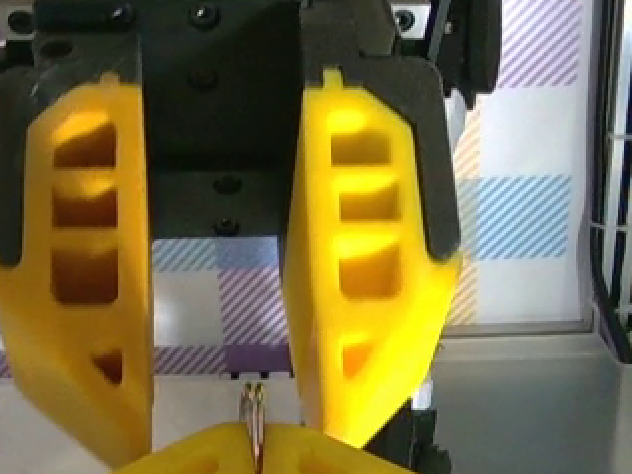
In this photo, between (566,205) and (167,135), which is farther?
(566,205)

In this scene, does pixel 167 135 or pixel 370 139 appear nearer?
pixel 370 139

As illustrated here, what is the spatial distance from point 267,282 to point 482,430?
0.255 meters

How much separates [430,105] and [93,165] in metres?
0.063

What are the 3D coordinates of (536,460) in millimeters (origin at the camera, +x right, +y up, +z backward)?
(172, -175, -650)

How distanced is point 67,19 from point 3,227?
0.050 metres

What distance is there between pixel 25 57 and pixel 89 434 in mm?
82

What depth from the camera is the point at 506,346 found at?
2.619ft

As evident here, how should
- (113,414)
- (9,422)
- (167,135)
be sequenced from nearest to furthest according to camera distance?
(113,414)
(167,135)
(9,422)

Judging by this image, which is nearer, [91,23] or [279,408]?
[91,23]

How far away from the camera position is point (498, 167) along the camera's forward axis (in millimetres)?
765

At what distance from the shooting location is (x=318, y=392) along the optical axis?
124 mm

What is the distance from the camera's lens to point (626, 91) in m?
0.704

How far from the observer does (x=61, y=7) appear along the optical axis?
148 millimetres

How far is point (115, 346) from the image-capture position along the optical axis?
0.118m

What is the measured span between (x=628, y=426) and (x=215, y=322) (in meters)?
0.398

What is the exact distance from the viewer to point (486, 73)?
0.485 metres

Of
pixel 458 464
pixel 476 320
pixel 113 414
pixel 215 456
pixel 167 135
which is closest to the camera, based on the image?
pixel 215 456

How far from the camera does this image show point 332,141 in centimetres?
14.4

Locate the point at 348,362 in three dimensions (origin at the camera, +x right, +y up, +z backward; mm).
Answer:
(5, -19, -125)

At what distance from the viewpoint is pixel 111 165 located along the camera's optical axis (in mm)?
139

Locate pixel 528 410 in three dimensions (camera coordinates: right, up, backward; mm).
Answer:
(181, -148, -705)

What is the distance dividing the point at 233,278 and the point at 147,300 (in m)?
0.693
